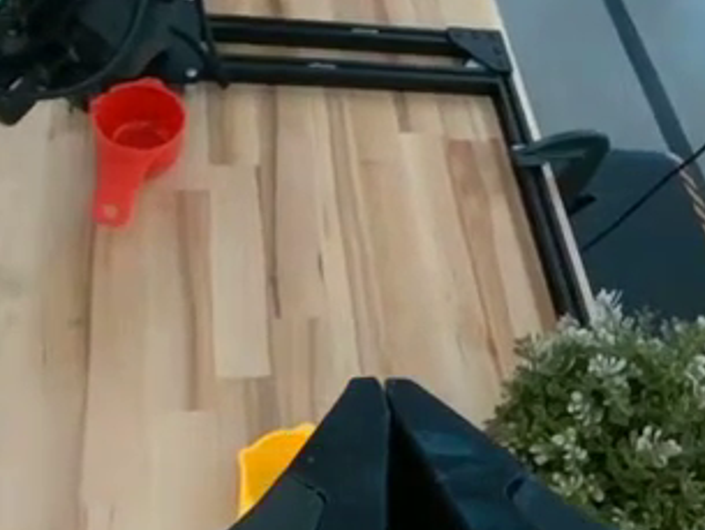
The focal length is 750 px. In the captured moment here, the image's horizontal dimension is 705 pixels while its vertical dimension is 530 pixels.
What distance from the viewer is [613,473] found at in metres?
0.38

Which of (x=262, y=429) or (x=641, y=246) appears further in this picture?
(x=641, y=246)

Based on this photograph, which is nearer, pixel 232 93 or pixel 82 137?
pixel 82 137

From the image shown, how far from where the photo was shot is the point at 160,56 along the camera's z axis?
0.69m

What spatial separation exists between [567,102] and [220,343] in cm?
181.5

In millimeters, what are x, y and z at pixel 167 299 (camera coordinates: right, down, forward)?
(-147, 28, 587)

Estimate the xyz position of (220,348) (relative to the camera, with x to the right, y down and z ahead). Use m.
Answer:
(-0.102, 0.064, 0.575)

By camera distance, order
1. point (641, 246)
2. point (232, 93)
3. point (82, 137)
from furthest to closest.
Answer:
point (641, 246)
point (232, 93)
point (82, 137)

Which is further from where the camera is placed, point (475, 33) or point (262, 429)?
point (475, 33)

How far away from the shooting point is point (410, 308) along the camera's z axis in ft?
2.08

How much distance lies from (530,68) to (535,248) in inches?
65.16

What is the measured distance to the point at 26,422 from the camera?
0.51 metres

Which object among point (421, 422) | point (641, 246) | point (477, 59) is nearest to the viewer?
point (421, 422)

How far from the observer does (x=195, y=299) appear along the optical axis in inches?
23.34

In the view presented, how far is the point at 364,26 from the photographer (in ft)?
2.58

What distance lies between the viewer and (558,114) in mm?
2133

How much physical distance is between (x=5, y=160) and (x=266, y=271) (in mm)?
242

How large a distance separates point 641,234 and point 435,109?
133.8 centimetres

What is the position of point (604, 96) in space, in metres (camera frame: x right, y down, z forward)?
(0.729, -0.490, 2.218)

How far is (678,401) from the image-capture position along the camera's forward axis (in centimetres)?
37.0

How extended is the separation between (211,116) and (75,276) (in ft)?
0.68

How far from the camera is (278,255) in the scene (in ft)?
2.08

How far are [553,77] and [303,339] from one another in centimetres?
183.9
